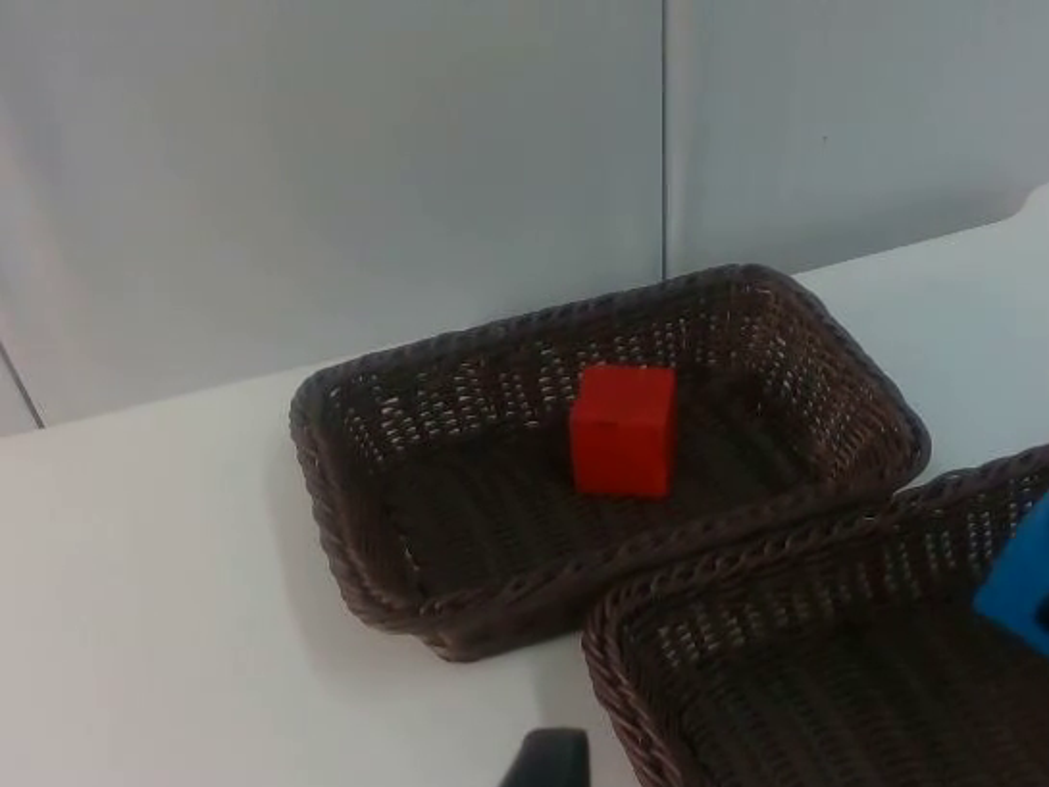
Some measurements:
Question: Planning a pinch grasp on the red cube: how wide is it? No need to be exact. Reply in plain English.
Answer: 52 millimeters, roughly.

